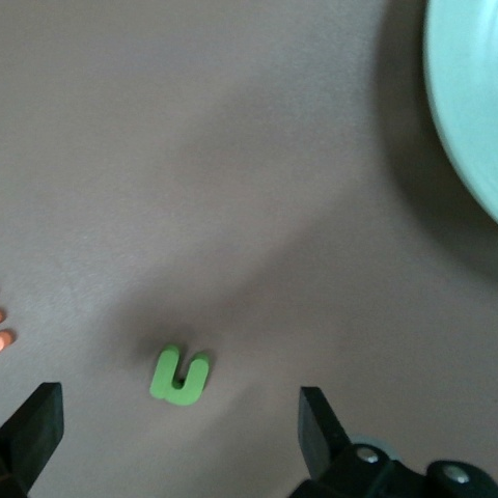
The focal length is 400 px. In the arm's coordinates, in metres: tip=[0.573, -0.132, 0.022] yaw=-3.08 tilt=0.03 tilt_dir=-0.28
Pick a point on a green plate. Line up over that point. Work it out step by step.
Green plate: pixel (483, 125)
Spot straight below the gripper: (185, 385)
Offset right in the picture ≈ 0.131 m
Offset up in the picture ≈ 0.113 m
Picture right, in the arm's axes = (cos(yaw), sin(yaw)) = (cos(-3.08), sin(-3.08)) = (-0.998, -0.062)
Picture up, in the arm's axes = (-sin(yaw), cos(yaw)) = (0.062, -0.998)
Move = offset right × picture right + offset up × picture up = 0.131 × (-0.998, -0.062) + 0.113 × (0.062, -0.998) = (-0.124, -0.121) m
Goal = tip + move = (0.573, -0.132) + (-0.124, -0.121) = (0.449, -0.253) m
Length of the move = √((-0.124)² + (-0.121)²) = 0.173 m
Lined up already (within 0.02 m)? 0.173 ≥ 0.02, so no
